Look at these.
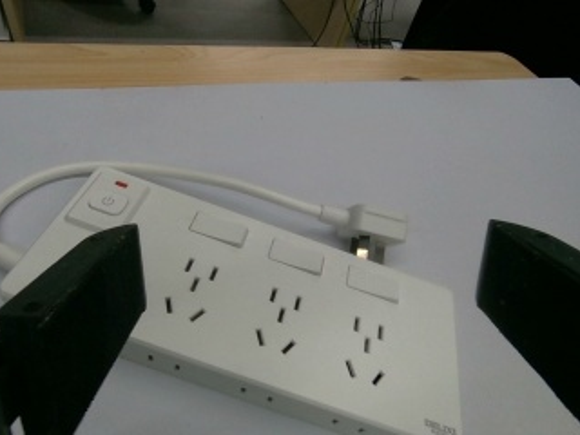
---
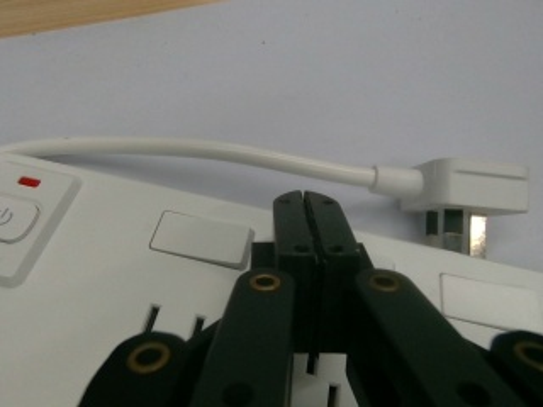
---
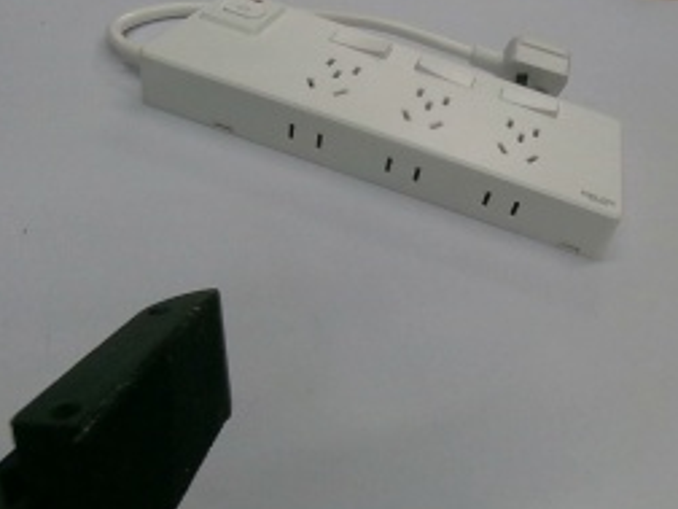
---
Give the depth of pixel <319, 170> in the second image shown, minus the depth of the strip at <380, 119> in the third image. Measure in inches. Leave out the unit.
-4.6

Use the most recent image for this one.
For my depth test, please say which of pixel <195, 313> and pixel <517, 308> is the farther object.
pixel <517, 308>

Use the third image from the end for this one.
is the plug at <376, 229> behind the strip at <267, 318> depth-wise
Yep

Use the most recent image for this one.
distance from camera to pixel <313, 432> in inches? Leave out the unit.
6.7

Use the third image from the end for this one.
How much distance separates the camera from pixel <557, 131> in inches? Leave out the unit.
17.7

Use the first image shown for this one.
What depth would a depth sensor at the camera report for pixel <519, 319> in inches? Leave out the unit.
3.4

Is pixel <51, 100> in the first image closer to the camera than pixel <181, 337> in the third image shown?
Nope

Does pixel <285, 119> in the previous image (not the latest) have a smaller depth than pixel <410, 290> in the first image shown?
Yep

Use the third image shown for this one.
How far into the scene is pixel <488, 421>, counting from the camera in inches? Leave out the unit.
7.0

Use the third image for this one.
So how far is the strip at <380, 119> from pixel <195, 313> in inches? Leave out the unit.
7.0

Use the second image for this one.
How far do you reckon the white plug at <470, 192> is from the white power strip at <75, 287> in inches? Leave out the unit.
4.9

